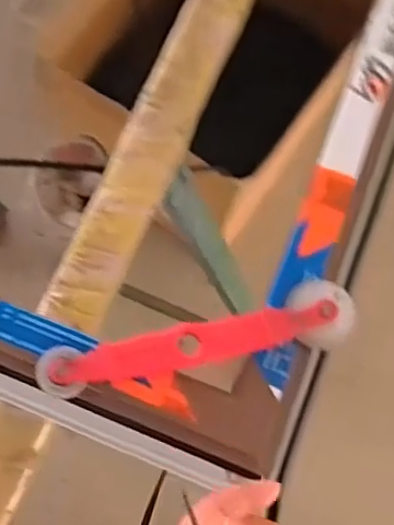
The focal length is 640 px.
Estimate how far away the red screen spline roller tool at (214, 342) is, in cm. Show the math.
Opposite edges: (36, 369), (354, 306)
True size across the view: about 20.2 cm
Apparent size = sqrt((354 - 36)^2 + (369 - 306)^2) = 324 px
Distance = focal length * true size / apparent size = 640 * 20.2 / 324 = 39.9 cm
